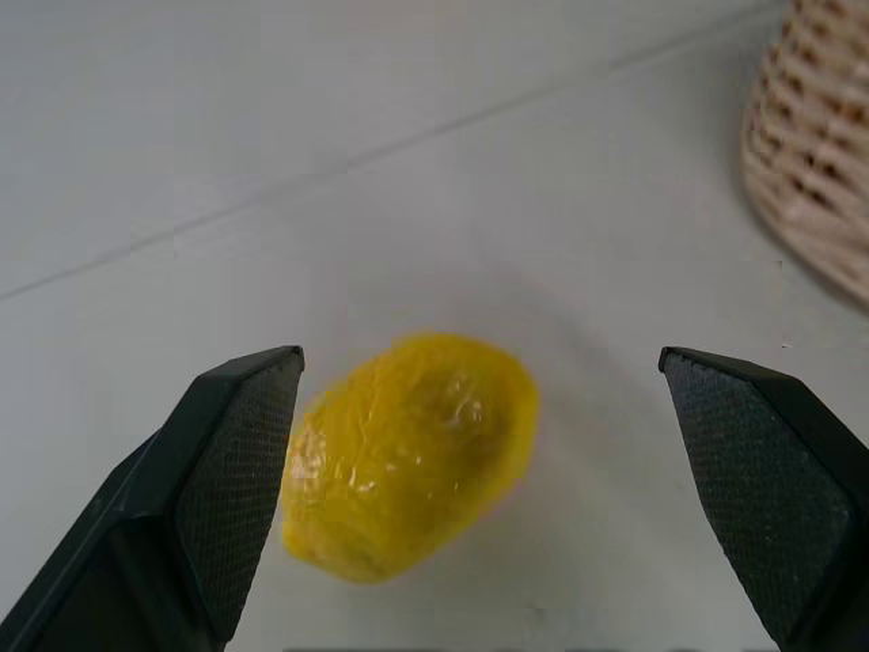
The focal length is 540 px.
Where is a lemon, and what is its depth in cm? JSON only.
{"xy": [409, 454], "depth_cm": 12.6}
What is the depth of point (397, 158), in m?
0.25
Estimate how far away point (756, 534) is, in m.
0.07
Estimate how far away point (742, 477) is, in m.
0.08
